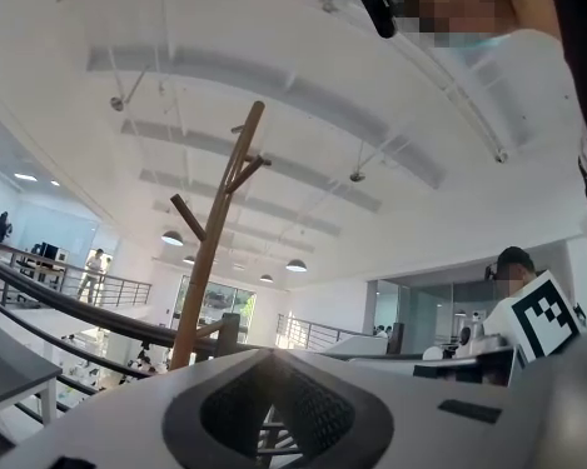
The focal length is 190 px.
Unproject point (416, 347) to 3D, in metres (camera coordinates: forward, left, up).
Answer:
(3.851, -3.158, -2.721)

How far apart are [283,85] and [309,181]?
183.3cm

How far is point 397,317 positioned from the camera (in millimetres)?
4107

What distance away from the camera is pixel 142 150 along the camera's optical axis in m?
3.077

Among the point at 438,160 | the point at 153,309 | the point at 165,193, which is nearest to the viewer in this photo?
the point at 438,160

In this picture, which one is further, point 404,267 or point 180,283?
point 180,283

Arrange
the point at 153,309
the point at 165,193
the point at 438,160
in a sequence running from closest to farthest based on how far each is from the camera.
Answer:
the point at 438,160 → the point at 165,193 → the point at 153,309

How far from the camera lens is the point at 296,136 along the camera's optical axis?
290.6 centimetres

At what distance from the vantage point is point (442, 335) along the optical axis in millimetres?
3498

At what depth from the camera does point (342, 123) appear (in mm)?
2349

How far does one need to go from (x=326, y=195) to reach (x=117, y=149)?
4.414 metres

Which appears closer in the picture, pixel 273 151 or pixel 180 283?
pixel 273 151

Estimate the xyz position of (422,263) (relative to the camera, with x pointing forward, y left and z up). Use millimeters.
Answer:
(3231, -2450, -489)

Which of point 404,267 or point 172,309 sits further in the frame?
point 172,309

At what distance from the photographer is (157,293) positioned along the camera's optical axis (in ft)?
17.368

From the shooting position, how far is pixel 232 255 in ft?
21.539

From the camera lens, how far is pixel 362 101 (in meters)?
2.109

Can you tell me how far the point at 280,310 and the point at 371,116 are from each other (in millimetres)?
5649

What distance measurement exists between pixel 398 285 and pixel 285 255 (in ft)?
11.314

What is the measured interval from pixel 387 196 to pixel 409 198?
45.6 centimetres

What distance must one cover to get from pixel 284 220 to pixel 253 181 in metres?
1.428

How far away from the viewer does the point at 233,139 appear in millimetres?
3131

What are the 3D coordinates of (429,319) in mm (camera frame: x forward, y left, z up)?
(3919, -3449, -2009)
